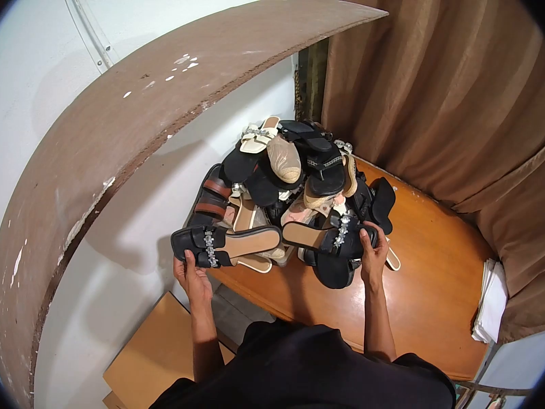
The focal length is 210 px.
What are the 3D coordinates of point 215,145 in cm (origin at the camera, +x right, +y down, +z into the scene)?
(-17.6, -18.3, 62.1)

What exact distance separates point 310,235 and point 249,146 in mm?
334

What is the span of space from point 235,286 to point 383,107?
0.844 metres

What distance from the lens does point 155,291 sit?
2.324 feet

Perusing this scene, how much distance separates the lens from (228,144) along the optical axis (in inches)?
26.15

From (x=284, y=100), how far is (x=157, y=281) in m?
0.891

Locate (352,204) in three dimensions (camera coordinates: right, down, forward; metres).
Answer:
(0.288, 0.000, 0.719)

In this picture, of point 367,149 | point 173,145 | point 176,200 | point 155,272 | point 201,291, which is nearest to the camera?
point 201,291

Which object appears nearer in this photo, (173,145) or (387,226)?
(173,145)

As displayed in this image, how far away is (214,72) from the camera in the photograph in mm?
128

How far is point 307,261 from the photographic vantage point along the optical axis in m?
0.738

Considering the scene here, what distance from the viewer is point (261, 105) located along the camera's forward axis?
689 millimetres

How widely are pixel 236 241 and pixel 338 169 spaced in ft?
1.204

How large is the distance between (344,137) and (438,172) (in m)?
0.477

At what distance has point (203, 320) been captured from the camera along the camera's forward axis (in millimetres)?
393

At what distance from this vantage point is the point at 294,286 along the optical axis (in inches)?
28.48

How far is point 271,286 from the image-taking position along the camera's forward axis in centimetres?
72.6

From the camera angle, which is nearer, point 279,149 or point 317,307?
point 279,149

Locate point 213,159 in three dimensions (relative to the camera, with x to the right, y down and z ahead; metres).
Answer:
(-0.189, -0.145, 0.646)

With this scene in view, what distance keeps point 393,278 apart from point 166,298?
3.054ft

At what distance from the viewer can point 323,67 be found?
0.627 metres

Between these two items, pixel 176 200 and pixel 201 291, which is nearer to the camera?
pixel 201 291

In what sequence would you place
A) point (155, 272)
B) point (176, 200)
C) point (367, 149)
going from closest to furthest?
point (176, 200) < point (155, 272) < point (367, 149)
